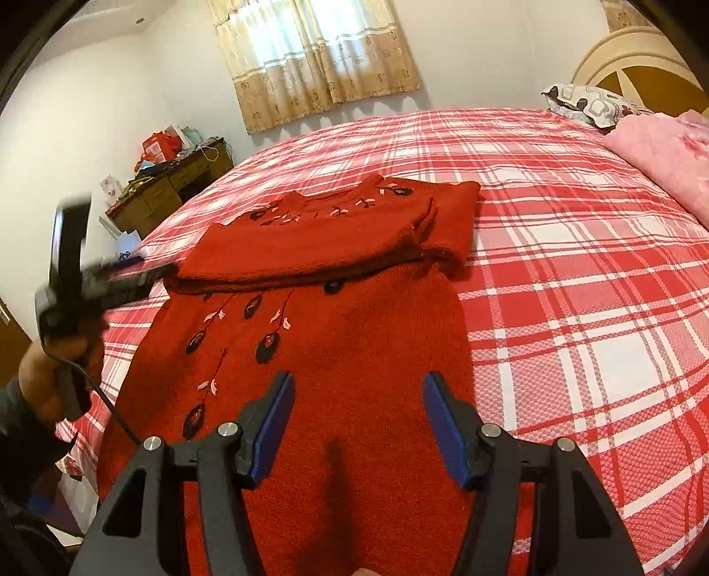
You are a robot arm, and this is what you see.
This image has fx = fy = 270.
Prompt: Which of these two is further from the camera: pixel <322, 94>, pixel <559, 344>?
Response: Pixel <322, 94>

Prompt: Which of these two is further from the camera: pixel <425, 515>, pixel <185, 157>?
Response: Pixel <185, 157>

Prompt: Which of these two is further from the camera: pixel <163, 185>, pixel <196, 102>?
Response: Pixel <196, 102>

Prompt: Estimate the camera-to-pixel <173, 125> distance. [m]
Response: 1.61 m

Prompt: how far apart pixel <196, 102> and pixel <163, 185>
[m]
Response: 1.05 m

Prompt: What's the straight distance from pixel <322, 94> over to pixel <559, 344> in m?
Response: 2.14 m

